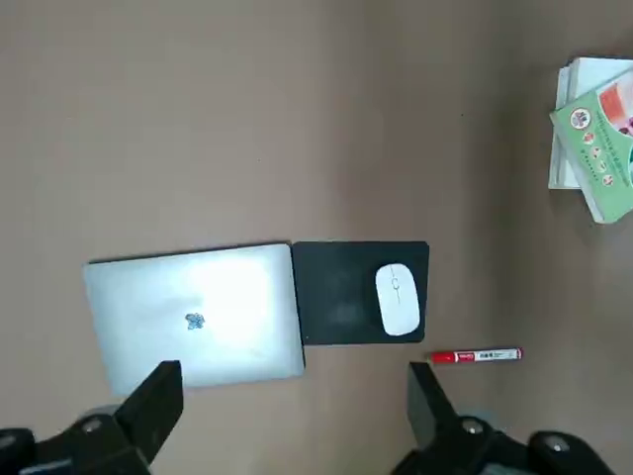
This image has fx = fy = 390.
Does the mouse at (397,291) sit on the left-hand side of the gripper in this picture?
No

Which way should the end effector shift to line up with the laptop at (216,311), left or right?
Left, judging by the image.

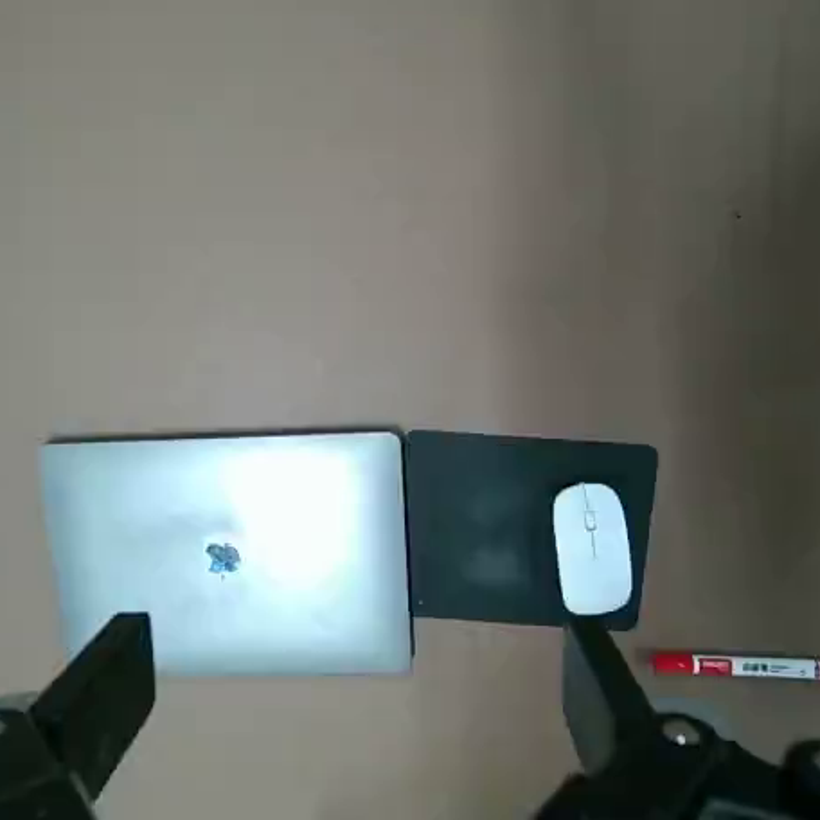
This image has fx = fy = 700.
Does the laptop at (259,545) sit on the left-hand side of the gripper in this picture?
Yes

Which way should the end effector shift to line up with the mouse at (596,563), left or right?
Right, judging by the image.

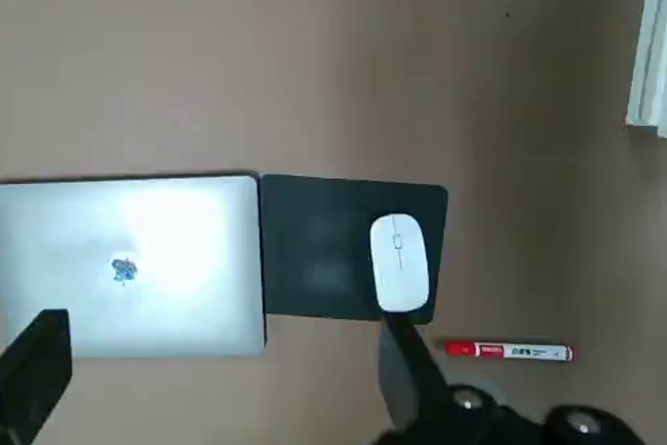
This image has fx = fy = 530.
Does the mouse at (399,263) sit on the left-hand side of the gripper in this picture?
No

